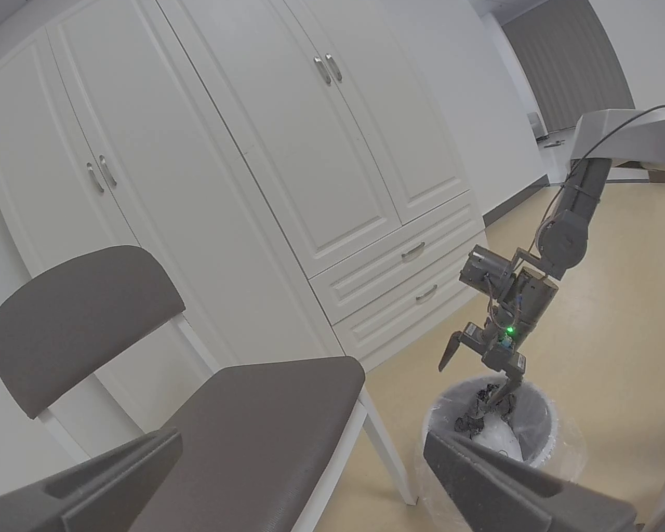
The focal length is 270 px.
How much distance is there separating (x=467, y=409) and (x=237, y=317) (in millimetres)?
674

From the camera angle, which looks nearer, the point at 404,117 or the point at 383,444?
the point at 383,444

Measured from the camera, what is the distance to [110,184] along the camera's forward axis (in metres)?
0.63

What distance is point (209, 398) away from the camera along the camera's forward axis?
427 mm

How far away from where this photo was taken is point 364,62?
0.87m

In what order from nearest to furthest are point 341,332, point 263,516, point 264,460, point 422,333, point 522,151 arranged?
point 263,516, point 264,460, point 341,332, point 422,333, point 522,151

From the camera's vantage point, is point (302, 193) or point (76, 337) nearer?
point (76, 337)

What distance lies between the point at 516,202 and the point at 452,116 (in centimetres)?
85.2

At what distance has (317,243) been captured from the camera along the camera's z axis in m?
0.87

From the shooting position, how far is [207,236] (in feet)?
2.46

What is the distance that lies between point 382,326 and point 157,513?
34.73 inches

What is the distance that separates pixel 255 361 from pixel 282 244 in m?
0.40

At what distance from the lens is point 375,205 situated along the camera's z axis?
93.0cm

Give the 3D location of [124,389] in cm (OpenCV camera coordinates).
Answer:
(-68.2, 39.5, 67.1)

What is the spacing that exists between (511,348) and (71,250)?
1.08 m

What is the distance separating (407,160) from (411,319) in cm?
59.3

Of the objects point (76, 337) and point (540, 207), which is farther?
point (540, 207)

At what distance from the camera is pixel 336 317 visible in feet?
3.01

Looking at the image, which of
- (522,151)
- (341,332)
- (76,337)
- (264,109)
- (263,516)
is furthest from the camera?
(522,151)

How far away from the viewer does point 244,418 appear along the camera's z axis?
1.103 feet

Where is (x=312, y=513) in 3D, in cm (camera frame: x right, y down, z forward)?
(-1.5, 27.5, 22.6)

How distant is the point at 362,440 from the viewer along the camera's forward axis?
27.94 inches

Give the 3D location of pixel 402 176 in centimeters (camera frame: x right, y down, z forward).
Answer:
(25.3, -32.3, 95.6)
